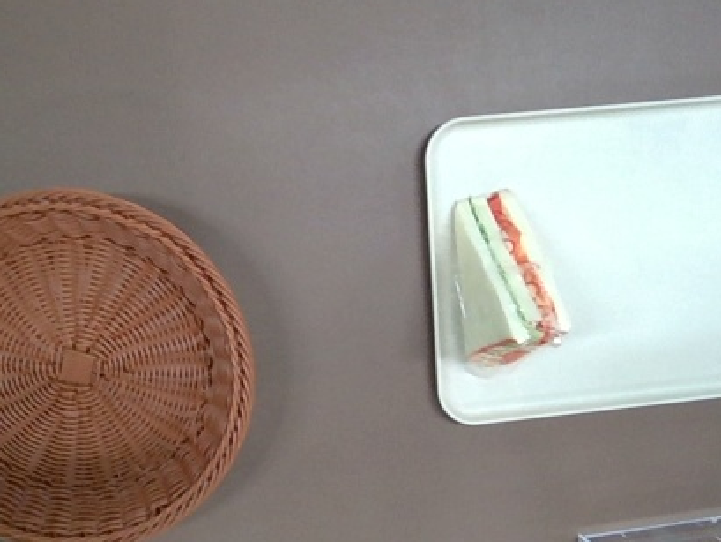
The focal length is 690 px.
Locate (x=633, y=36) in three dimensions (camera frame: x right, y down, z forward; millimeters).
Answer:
(226, -195, 618)

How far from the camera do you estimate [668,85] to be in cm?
62.7

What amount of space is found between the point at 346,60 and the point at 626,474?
17.90 inches

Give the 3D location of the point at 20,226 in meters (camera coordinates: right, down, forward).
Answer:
(-0.264, -0.035, 0.508)

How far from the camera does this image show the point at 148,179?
0.56m

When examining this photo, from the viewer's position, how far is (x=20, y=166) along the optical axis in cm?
54.2

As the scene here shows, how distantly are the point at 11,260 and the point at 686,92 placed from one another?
1.921 feet

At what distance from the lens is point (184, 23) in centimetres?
55.6

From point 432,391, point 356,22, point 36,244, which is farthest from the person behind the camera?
point 432,391

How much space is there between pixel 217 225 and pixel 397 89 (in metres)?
0.19

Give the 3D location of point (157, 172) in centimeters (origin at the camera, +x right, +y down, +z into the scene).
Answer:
(-16.9, -8.2, 56.1)

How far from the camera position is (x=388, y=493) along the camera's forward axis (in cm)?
62.1

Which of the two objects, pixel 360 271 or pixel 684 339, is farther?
pixel 684 339

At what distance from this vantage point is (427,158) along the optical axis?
1.936ft

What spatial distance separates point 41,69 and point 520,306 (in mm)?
422

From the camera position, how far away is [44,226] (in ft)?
1.69

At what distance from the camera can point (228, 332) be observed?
52.5 centimetres

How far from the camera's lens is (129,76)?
1.810ft

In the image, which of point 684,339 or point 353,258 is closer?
point 353,258

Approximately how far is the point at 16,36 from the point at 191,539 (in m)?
0.45

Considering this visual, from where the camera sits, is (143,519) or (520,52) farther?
(520,52)

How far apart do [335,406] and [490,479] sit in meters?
0.16

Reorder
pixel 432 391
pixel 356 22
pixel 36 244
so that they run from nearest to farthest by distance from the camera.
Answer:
1. pixel 36 244
2. pixel 356 22
3. pixel 432 391
